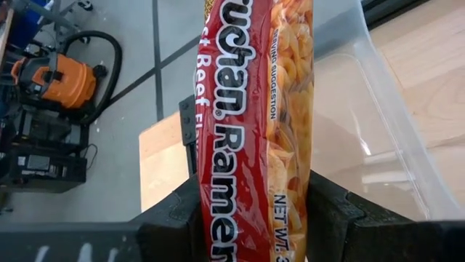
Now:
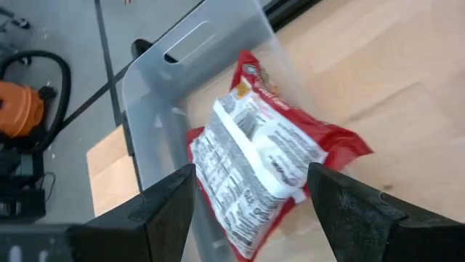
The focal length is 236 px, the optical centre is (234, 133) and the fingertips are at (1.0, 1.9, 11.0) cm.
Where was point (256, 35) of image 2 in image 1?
[342, 35]
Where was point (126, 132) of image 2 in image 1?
[183, 121]
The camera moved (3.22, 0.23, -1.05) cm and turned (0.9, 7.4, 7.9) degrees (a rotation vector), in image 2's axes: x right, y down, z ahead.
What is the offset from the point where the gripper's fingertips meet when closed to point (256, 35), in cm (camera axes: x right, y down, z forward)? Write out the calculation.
Same point in image 1: (342, 35)
Lens distortion: small
Corrected for the turn = (342, 35) rotated by (-0.9, -7.4, -7.9) degrees = (293, 32)
Shift in x = 293 − 256 = 37 px
Pixels from centre = 293 − 234 = 59 px
Depth = (focal length × move right − pixels from centre × move ahead) ÷ shift = (236 × 3.22 − 59 × (-1.05)) ÷ 37 = (759.92 − (-61.95)) ÷ 37 = 821.87 ÷ 37 = 22.2 cm
Right of the camera = (x − centre x) × depth ÷ focal length = (256 − 234) × 22.2 ÷ 236 = 2.1 cm
Down from the camera = (y − centre y) × depth ÷ focal length = (35 − 133) × 22.2 ÷ 236 = -9.2 cm
Offset = (right, down, depth) − fingertips = (2.1, -9.2, 22.2) − (1.0, 1.9, 11.0) = (1.1, -11.1, 11.2) cm
Between the fingers? no
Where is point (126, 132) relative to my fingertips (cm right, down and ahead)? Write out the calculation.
Same point in image 1: (183, 121)
Lens distortion: small
Corrected for the turn = (183, 121) rotated by (-0.9, -7.4, -7.9) degrees = (149, 134)
Shift in x = 149 − 126 = 23 px
Pixels from centre = 149 − 234 = -85 px
Depth = (focal length × move right − pixels from centre × move ahead) ÷ shift = (236 × 3.22 − (-85) × (-1.05)) ÷ 23 = (759.92 − 89.25) ÷ 23 = 670.67 ÷ 23 = 29.2 cm
Right of the camera = (x − centre x) × depth ÷ focal length = (126 − 234) × 29.2 ÷ 236 = -13.4 cm
Down from the camera = (y − centre y) × depth ÷ focal length = (132 − 133) × 29.2 ÷ 236 = -0.1 cm
Offset = (right, down, depth) − fingertips = (-13.4, -0.1, 29.2) − (1.0, 1.9, 11.0) = (-14.4, -2.0, 18.2) cm
Between the fingers? no
